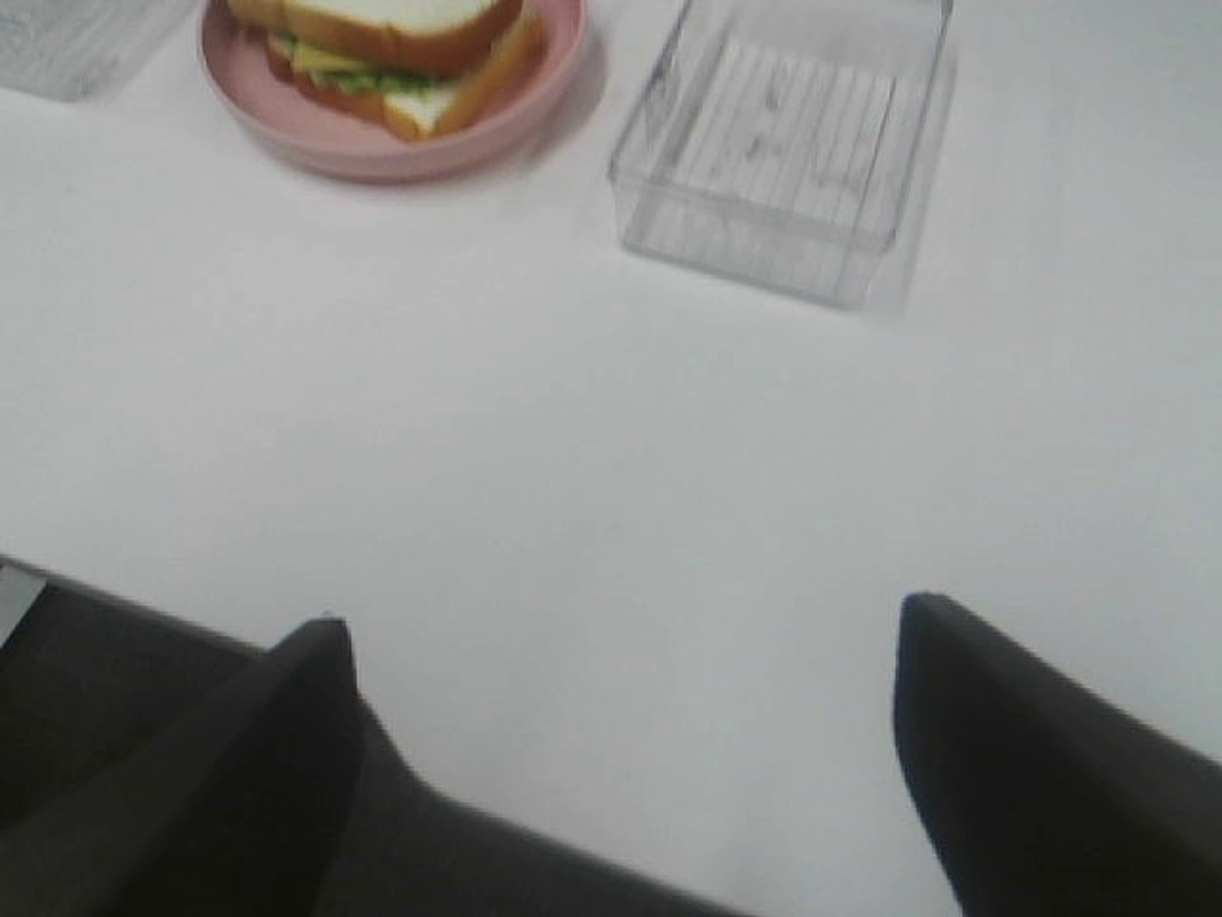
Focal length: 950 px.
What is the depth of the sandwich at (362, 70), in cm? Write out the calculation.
Physical size ≈ 13.4 cm
Opposite edges: (272, 70), (527, 70)
Size in the image = 527 − 272 = 255 px
Distance from the camera = focal length × physical size ÷ size in the image = 950 × 13.4 ÷ 255 = 49.9 cm
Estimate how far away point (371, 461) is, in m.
0.396
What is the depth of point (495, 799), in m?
0.325
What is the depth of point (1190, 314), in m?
0.449
